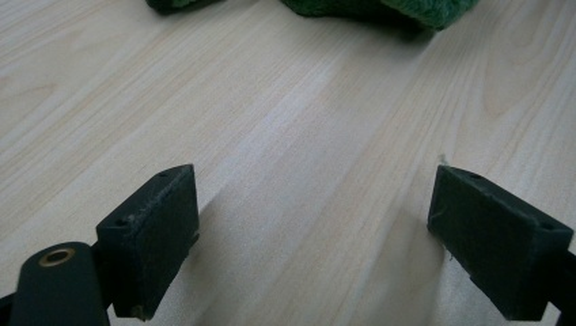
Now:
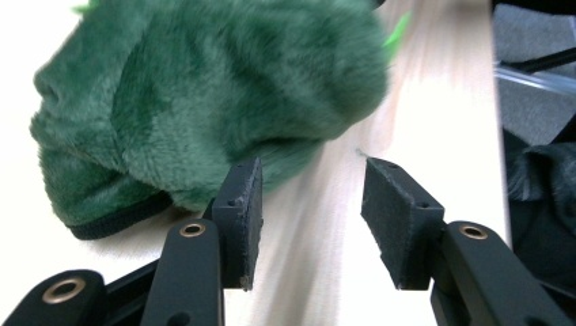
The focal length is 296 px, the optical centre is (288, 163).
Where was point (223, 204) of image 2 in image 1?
on the gripper
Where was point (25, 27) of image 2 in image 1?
out of view
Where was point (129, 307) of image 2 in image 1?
on the gripper
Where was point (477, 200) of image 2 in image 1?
out of view
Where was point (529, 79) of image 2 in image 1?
out of view
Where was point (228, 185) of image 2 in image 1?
on the gripper
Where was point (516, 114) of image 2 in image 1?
out of view
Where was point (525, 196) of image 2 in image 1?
out of view
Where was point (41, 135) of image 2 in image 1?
out of view
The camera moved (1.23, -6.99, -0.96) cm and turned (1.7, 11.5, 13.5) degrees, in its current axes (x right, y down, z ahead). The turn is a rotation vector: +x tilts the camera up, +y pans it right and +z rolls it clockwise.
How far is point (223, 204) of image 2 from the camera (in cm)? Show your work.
Same point in image 1: it moves with the camera, so can't triangulate
Depth by eye: about 7.3 cm
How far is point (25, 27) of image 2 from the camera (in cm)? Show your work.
Same point in image 1: out of view, so can't triangulate
Depth by eye: about 21.3 cm
